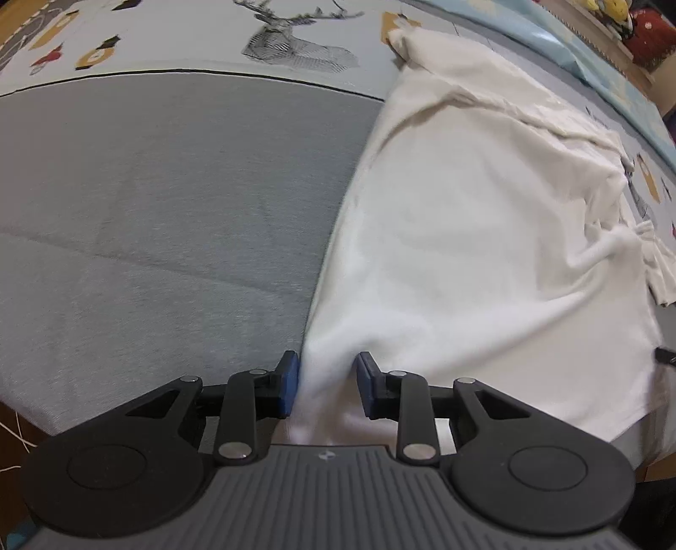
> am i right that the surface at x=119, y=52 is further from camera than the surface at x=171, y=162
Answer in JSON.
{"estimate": true}
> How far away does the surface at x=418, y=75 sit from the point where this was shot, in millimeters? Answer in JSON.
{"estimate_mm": 243}
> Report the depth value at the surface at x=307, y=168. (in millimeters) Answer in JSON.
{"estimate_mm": 226}
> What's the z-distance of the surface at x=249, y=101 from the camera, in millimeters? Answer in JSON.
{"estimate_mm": 239}
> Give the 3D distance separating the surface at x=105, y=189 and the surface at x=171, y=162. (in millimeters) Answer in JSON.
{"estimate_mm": 59}
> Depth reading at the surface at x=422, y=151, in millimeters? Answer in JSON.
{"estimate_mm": 230}
